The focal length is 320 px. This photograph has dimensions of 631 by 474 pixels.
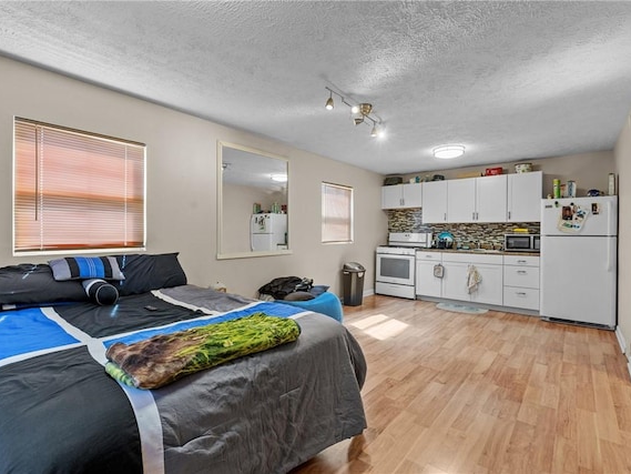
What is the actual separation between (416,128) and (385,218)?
310 centimetres

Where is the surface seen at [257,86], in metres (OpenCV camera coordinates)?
(-0.48, -1.25, 2.66)

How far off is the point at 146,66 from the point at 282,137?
1.87 meters

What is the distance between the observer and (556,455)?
178cm

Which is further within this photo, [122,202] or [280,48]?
[122,202]

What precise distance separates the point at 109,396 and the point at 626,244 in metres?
4.51

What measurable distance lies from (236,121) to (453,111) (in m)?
2.25

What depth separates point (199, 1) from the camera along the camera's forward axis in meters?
1.69

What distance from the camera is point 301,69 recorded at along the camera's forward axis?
7.78ft

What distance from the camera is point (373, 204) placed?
20.5 feet

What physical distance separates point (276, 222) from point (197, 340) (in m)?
3.01

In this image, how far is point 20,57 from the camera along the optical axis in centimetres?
226

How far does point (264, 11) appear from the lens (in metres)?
1.76

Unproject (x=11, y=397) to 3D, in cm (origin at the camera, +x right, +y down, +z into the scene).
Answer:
(-91, 48, 96)

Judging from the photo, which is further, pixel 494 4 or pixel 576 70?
pixel 576 70

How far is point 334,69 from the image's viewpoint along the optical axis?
2.36 metres

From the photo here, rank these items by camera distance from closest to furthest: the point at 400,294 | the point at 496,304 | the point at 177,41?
the point at 177,41, the point at 496,304, the point at 400,294

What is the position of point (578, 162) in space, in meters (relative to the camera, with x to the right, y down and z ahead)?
(3.92, -1.11, 4.78)

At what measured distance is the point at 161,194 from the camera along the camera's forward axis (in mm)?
3114

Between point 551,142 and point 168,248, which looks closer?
point 168,248

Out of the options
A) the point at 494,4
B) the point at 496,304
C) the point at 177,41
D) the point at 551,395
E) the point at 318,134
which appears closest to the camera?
the point at 494,4

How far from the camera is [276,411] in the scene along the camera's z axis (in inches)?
55.0

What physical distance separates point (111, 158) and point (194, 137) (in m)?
0.84
